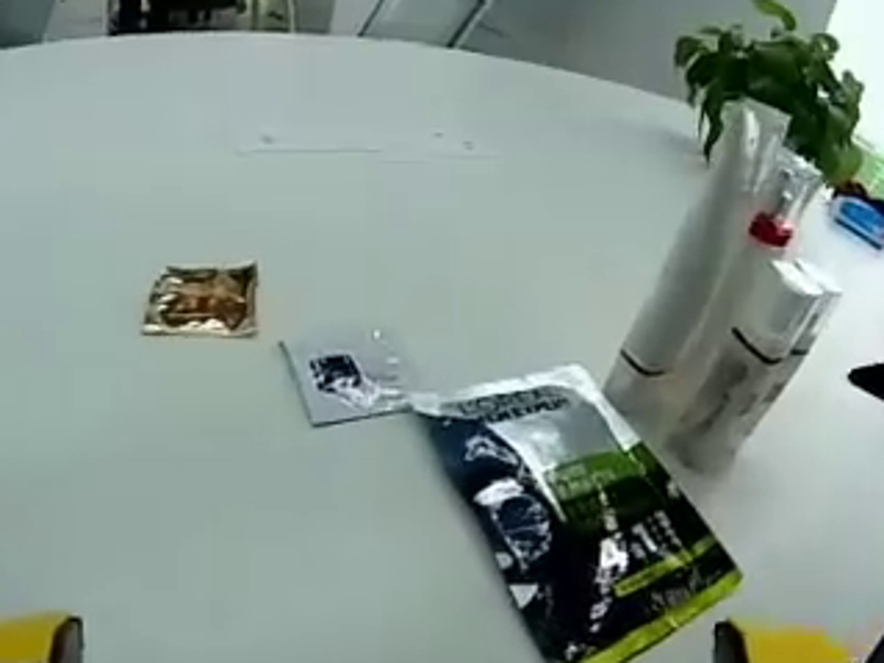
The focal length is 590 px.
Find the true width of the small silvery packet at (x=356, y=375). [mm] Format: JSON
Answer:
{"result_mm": 57}
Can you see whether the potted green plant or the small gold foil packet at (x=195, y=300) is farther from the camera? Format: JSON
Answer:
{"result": "potted green plant"}
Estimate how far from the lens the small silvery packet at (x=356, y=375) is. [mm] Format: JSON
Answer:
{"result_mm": 305}
